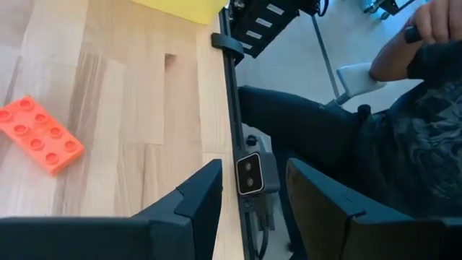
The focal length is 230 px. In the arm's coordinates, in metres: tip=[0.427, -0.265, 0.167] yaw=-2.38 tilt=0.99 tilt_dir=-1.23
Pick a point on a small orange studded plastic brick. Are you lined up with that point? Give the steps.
Small orange studded plastic brick: pixel (29, 126)
Spot straight below the gripper: (157, 221)
Offset right in the image ≈ -0.122 m
Offset up in the image ≈ 0.061 m
Image right, in the arm's axes = (cos(yaw), sin(yaw)) = (cos(-2.38), sin(-2.38)) = (-0.724, -0.690)
Image up, in the arm's axes = (-sin(yaw), cos(yaw)) = (0.690, -0.724)
Move = offset right × image right + offset up × image up = -0.122 × (-0.724, -0.690) + 0.061 × (0.690, -0.724) = (0.130, 0.040) m
Target = tip + move = (0.427, -0.265) + (0.130, 0.040) = (0.557, -0.225) m
Distance to move = √(0.130² + 0.040²) = 0.136 m
Lined up (within 0.02 m)? 0.136 ≥ 0.02, so no
